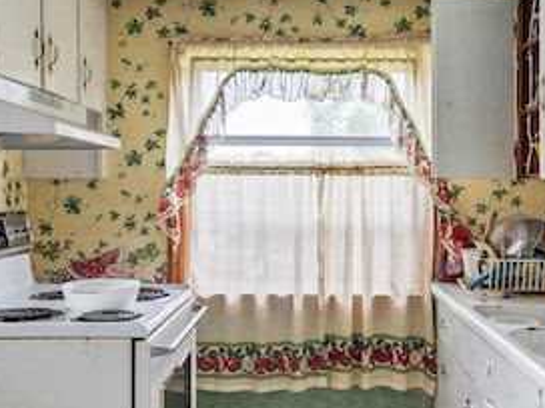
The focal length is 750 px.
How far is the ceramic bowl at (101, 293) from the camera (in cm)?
223.8
